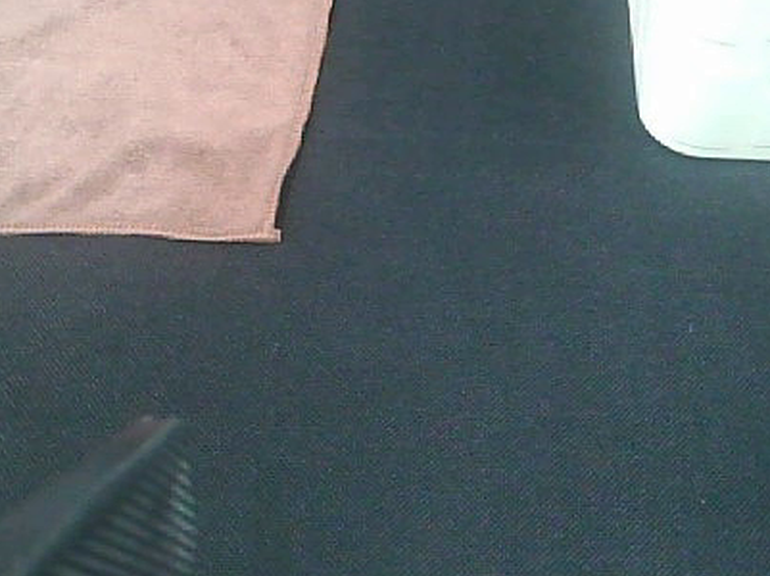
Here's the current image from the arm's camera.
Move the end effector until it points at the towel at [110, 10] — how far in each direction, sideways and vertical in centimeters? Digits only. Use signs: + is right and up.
(-19.2, 0.4)
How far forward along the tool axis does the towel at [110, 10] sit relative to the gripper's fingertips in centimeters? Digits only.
40.3
